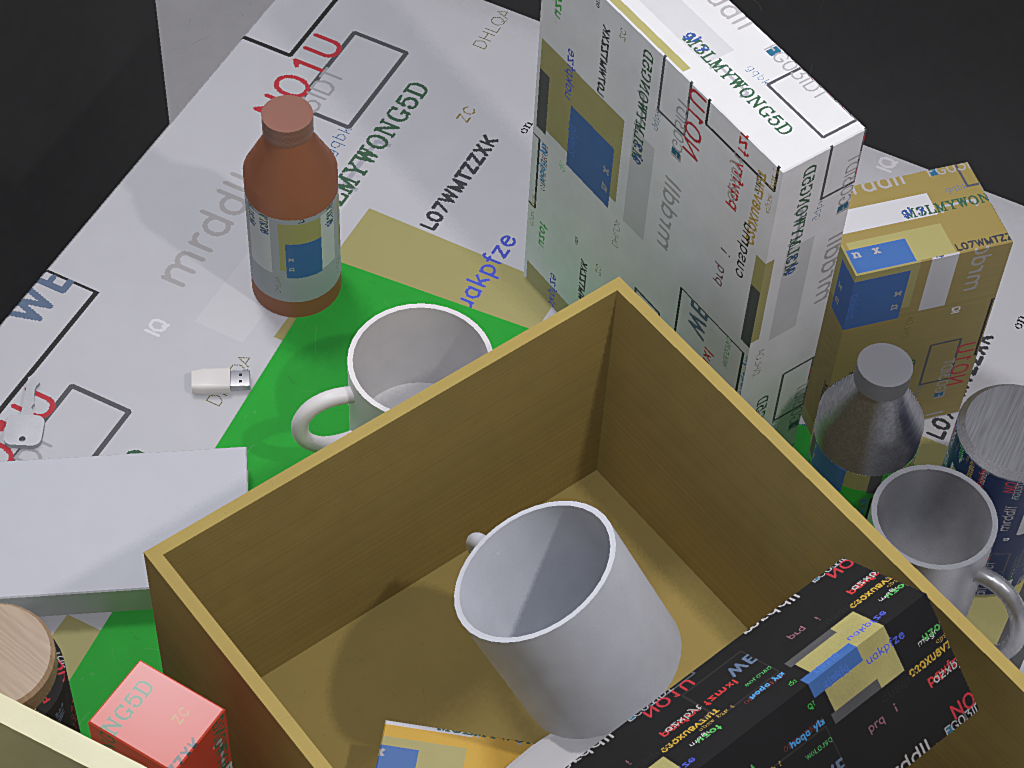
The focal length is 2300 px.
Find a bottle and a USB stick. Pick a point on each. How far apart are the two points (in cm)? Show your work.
Bottle: pixel (292, 212), depth ≈ 135.5 cm
USB stick: pixel (219, 381), depth ≈ 139.1 cm
Offset across the image ≈ 11.0 cm
Depth offset = 139.1 - 135.5 = 3.6 cm
Distance = √(offset across the image² + depth offset²) = √(11.0² + 3.6²) = 11.6 cm
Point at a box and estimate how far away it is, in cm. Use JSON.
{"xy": [691, 183], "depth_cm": 122.4}
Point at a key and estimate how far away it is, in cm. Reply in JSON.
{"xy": [26, 421], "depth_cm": 137.3}
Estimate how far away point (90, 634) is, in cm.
129.0
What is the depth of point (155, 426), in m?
1.379
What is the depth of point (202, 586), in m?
1.166
